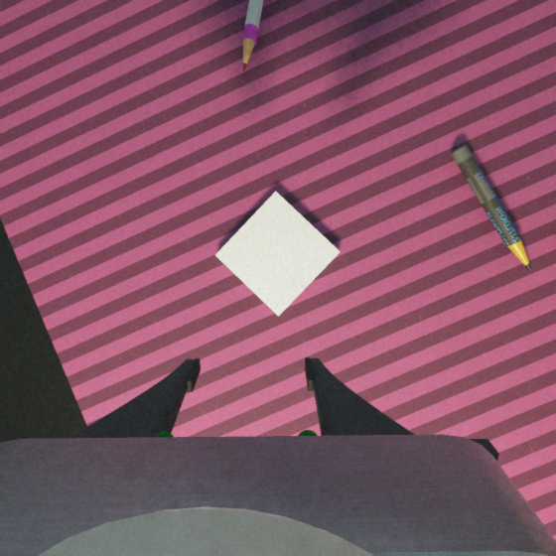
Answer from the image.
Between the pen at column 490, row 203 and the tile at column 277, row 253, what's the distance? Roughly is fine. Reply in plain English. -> The estimated distance from the tile at column 277, row 253 to the pen at column 490, row 203 is 15 centimetres.
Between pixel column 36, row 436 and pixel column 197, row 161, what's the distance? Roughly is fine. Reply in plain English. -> The estimated distance from pixel column 197, row 161 to pixel column 36, row 436 is 118 centimetres.
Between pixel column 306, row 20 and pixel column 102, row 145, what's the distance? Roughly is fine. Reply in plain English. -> The estimated distance from pixel column 102, row 145 to pixel column 306, row 20 is 18 centimetres.
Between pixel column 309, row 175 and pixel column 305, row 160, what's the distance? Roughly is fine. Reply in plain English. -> The estimated distance from pixel column 305, row 160 to pixel column 309, row 175 is 1 centimetre.
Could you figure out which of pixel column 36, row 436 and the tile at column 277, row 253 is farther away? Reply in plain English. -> Between the tile at column 277, row 253 and pixel column 36, row 436, the one that lies farther from the camera is pixel column 36, row 436.
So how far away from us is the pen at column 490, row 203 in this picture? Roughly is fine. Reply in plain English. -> The pen at column 490, row 203 has a depth from the camera of 26 centimetres.
